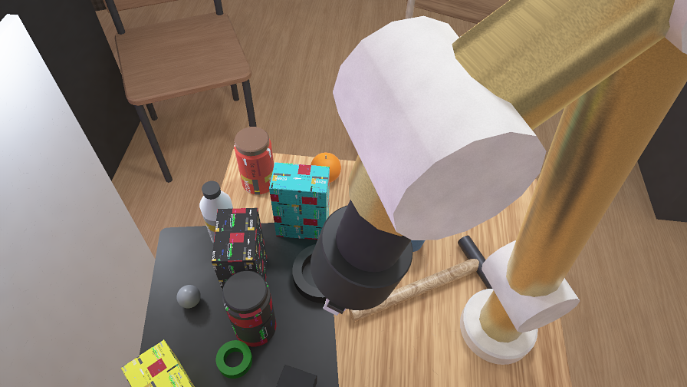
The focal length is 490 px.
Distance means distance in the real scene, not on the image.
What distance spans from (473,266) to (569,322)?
3.435 ft

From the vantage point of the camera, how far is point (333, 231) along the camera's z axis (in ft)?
1.400

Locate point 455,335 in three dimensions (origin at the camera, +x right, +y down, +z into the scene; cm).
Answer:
(19.5, 24.6, 85.8)

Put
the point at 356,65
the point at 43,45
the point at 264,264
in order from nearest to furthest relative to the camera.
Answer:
the point at 356,65, the point at 264,264, the point at 43,45

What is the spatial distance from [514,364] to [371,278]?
543 millimetres

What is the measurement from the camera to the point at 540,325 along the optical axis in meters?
0.728

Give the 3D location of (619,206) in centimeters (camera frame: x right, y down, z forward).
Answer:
(114.4, 5.6, 204.8)

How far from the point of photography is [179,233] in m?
0.961

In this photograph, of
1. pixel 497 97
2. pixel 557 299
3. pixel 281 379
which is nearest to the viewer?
pixel 497 97

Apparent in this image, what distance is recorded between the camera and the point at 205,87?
174.2 cm

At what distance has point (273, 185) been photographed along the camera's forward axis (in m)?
0.842

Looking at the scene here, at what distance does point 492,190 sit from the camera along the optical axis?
29.3 cm

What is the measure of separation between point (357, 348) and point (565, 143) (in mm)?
533

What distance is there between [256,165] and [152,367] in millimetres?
393

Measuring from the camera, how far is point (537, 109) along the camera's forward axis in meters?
0.283

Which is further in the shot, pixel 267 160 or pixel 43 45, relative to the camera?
pixel 43 45

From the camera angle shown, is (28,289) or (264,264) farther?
(28,289)

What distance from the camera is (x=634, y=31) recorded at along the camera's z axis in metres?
0.272

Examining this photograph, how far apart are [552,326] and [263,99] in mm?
1801

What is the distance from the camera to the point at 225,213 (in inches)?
31.26

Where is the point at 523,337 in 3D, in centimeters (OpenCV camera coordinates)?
(29.9, 23.9, 82.3)

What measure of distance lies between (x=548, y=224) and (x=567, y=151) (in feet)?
0.382

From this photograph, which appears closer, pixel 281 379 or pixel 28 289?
pixel 281 379
